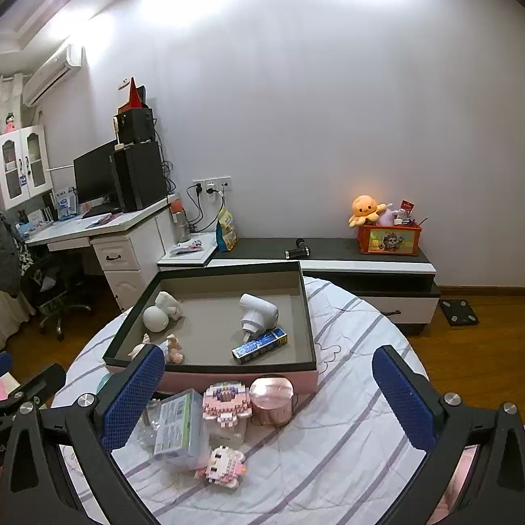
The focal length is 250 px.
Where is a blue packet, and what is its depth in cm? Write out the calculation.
Pixel: (259, 343)
Edges: (234, 358), (286, 333)
Size in the image = √((286 − 234)² + (358 − 333)²) = 58 px
Physical size ≈ 8.0 cm
Depth = focal length × physical size / size in the image = 250 × 8.0 / 58 = 34.5 cm
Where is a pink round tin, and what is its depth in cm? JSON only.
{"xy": [271, 400], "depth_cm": 22.7}
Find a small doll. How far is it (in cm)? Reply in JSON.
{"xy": [173, 347], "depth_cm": 32.8}
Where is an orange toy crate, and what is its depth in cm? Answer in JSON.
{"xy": [388, 237], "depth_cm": 114.5}
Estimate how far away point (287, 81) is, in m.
1.007
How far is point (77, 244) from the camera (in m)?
1.118
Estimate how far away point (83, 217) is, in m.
1.418
